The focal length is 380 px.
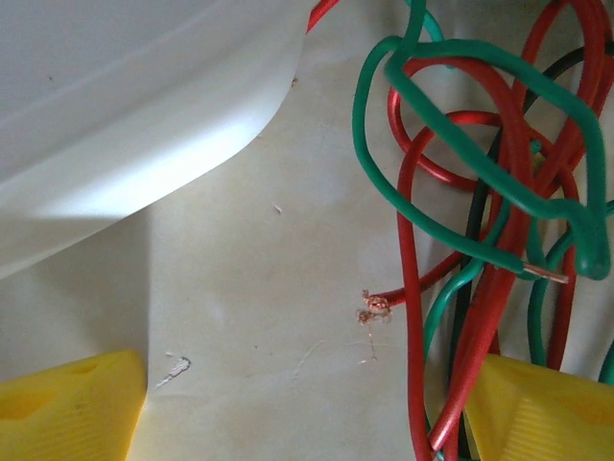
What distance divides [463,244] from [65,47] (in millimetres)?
114

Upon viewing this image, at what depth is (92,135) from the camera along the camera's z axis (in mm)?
101

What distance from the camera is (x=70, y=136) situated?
100 millimetres

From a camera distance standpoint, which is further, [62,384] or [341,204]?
[341,204]

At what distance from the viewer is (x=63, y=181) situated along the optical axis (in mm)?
99

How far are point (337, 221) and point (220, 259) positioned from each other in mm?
33

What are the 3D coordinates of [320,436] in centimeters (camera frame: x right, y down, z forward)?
(0.5, 5.2, 9.6)

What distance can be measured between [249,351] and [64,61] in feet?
0.305

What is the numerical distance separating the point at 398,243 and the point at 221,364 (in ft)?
0.184

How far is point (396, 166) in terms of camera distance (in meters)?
0.104

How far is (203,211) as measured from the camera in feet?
0.328

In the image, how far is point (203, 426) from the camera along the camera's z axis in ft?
0.310

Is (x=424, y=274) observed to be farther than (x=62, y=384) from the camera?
Yes

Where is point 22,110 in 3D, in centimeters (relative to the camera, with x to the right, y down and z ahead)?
(-7.5, -3.3, 10.0)

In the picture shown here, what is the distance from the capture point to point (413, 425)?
0.091 meters

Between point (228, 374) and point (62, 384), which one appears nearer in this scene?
point (62, 384)

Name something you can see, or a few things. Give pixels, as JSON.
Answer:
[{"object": "cables", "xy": [480, 192]}]

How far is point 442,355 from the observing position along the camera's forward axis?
0.099m
